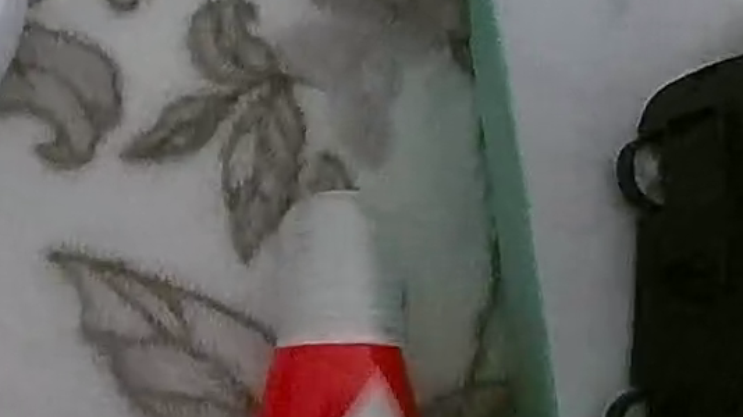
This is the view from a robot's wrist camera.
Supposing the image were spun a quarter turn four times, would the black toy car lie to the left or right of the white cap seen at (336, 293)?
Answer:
Right.
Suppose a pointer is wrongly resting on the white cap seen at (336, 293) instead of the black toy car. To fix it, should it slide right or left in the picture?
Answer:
Right.
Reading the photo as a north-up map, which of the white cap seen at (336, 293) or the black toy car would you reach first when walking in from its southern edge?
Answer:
The white cap.
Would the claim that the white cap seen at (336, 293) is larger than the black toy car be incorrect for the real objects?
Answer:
Yes.
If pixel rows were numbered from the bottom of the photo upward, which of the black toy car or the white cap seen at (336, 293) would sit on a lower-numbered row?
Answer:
The white cap.
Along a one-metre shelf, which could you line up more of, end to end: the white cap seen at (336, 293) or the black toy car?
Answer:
The white cap.
